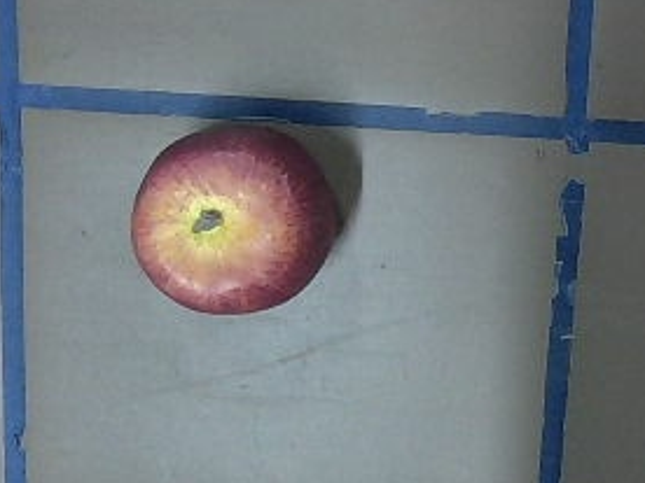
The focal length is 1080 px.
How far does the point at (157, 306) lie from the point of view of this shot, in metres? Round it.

0.49 m

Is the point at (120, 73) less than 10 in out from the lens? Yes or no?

No

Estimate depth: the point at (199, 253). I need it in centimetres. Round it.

41 cm

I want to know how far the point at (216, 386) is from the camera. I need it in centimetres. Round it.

49 cm

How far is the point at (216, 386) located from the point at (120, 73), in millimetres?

142 mm

